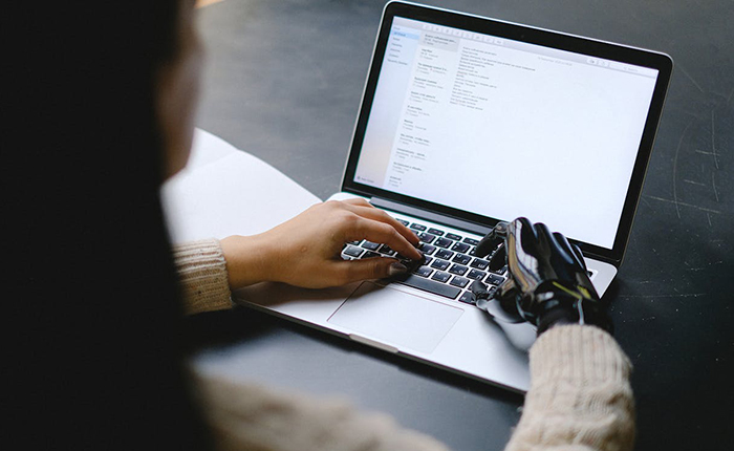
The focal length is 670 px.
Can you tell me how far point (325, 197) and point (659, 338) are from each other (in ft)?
1.65

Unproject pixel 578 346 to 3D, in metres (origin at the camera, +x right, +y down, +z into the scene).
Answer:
(0.19, 0.11, 0.59)

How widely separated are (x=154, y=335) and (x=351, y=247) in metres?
0.59

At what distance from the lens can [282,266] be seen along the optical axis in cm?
79

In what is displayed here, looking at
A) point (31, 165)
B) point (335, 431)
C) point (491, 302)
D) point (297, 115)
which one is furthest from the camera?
point (297, 115)

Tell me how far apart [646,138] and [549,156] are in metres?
0.12

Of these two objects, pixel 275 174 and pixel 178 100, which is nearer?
pixel 178 100

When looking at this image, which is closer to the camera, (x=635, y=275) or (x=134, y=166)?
(x=134, y=166)

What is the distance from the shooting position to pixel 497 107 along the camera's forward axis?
2.94 ft

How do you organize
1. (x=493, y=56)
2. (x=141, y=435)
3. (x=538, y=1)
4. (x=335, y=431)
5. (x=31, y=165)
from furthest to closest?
1. (x=538, y=1)
2. (x=493, y=56)
3. (x=335, y=431)
4. (x=141, y=435)
5. (x=31, y=165)

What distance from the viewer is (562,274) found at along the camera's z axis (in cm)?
67

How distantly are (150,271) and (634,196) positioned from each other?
0.71 metres

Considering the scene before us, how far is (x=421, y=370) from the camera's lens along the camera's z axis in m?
0.71

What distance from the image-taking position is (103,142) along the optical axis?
0.79 feet

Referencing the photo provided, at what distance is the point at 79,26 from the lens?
0.22 meters

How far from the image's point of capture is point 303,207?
97cm

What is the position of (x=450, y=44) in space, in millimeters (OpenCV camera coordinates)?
(115, -249, 916)

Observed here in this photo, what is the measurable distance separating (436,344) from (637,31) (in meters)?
1.00

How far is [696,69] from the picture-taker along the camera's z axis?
4.22 feet

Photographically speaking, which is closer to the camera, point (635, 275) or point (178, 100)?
point (178, 100)

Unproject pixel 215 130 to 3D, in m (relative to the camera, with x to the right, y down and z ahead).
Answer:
(-0.27, -0.17, 1.18)

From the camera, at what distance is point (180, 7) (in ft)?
0.88

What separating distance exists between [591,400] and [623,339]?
24 centimetres
